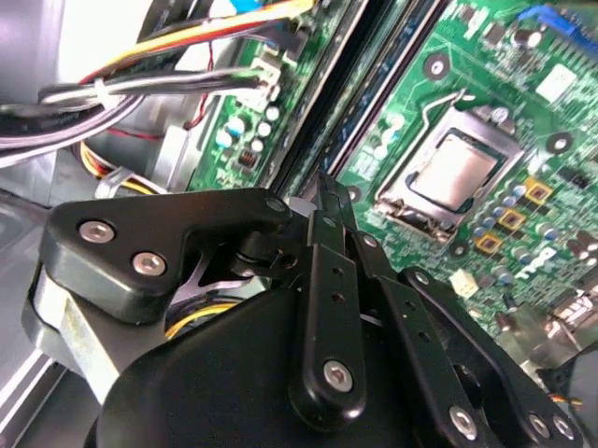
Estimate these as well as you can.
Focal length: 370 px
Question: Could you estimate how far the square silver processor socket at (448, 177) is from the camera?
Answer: 187mm

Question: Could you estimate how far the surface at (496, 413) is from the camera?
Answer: 88mm

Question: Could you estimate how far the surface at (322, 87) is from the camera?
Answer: 167mm

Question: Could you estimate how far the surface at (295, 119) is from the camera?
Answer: 164mm

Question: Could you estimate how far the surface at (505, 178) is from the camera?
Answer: 188mm

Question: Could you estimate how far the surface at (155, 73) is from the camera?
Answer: 124mm

